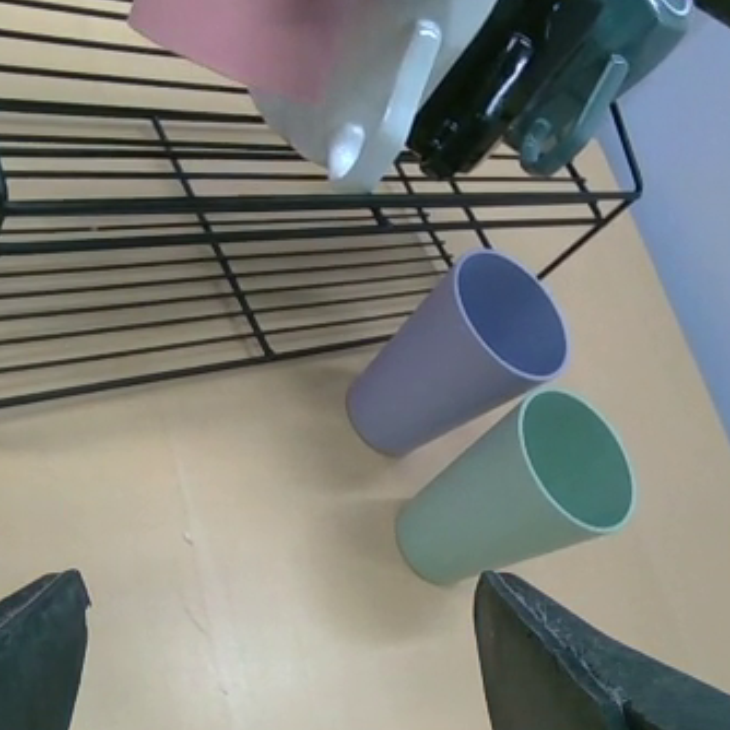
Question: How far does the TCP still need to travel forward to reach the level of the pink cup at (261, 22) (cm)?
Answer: 23.8 cm

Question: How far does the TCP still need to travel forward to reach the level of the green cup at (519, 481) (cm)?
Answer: 20.0 cm

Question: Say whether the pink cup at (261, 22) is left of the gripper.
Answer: yes

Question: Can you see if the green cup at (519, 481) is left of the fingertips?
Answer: no

